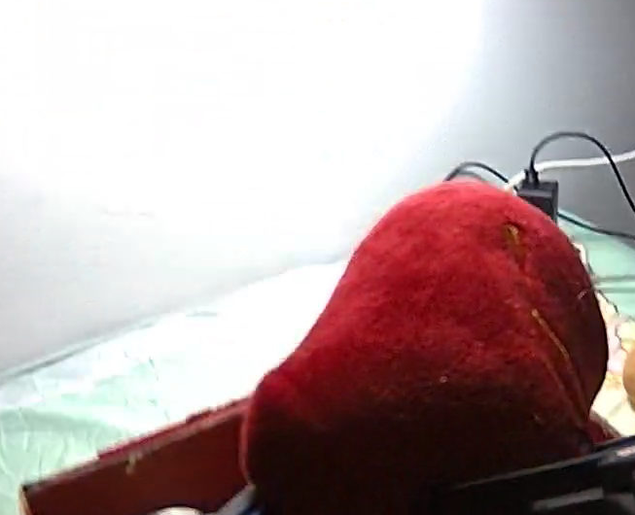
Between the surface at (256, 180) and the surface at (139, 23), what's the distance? Estimated: 0.204 m.
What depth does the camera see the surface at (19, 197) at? 0.655 m or so.
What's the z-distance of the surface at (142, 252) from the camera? 0.725 m or so.
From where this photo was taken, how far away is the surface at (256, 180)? It's 0.747 m away.
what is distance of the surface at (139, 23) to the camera Roughly 0.644 m.
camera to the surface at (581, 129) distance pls Somewhere near 0.892 m.
